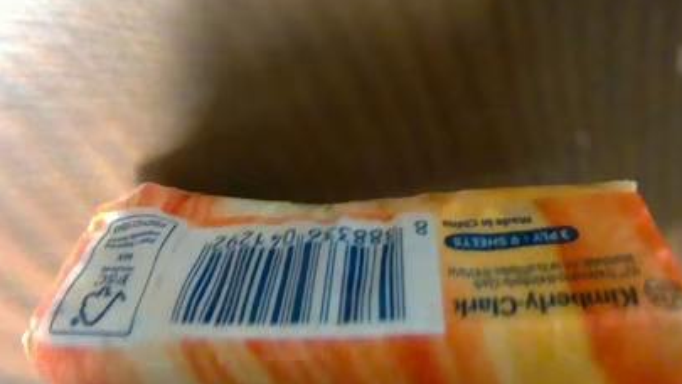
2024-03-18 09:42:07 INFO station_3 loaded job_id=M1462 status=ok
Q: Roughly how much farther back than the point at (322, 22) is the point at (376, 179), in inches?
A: 0.8 in
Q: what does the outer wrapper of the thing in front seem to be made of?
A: it looks like thin, flexible plastic.
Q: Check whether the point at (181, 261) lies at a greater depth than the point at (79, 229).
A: Nope
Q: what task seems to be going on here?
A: it's hard to say for sure, but the camera might be getting up close to a small pack to inspect or pick it up.
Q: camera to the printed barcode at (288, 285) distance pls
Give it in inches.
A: 2.3 in
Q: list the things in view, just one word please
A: package
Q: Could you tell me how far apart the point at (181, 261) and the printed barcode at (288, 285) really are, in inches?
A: 0.6 in
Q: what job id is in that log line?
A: the job id is M1462.
